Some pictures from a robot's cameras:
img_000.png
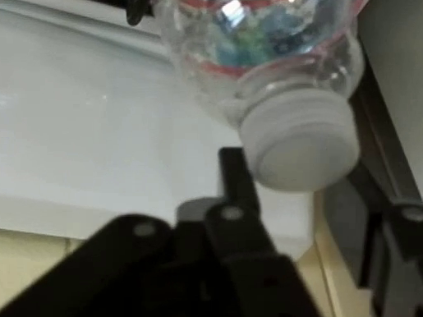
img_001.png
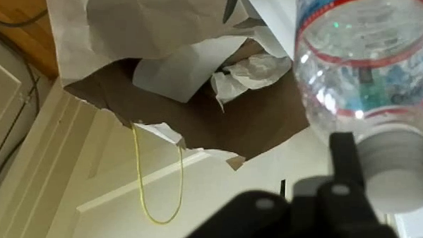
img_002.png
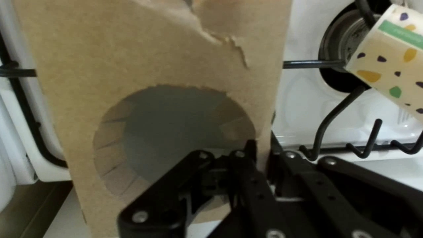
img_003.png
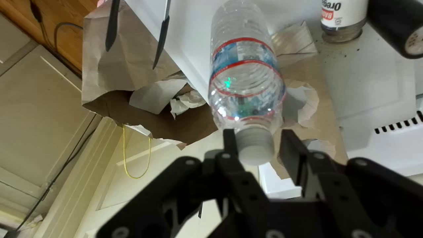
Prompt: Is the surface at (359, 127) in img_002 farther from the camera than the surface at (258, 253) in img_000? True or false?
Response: true

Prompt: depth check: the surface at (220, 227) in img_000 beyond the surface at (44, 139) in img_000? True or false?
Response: false

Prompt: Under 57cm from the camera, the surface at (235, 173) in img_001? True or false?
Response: false

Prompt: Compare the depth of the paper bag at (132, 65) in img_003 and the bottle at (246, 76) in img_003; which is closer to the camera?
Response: the bottle

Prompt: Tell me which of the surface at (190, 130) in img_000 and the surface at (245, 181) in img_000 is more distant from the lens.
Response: the surface at (190, 130) in img_000

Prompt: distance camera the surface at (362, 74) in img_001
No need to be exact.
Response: 17cm

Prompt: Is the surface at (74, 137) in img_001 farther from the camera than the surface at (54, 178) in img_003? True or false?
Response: true

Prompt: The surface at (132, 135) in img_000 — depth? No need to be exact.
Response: 33cm

